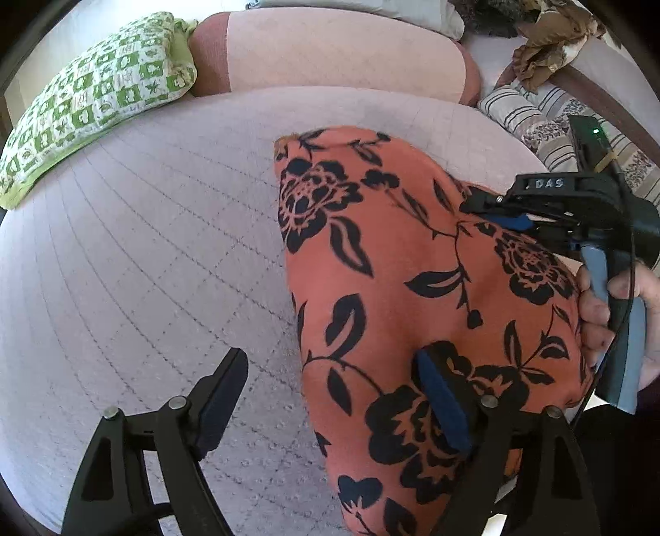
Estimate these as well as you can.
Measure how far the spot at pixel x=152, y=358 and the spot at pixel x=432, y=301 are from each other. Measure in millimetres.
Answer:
169 millimetres
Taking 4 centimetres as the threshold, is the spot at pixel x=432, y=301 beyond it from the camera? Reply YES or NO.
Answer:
YES
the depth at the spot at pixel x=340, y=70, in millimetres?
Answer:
Approximately 431 millimetres.
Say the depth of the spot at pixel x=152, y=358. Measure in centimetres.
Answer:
Looks like 13.0 centimetres.
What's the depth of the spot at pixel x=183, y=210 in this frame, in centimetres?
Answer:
It's roughly 19.8 centimetres from the lens.
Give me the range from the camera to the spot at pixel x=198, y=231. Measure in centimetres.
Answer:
Around 18.7 centimetres.
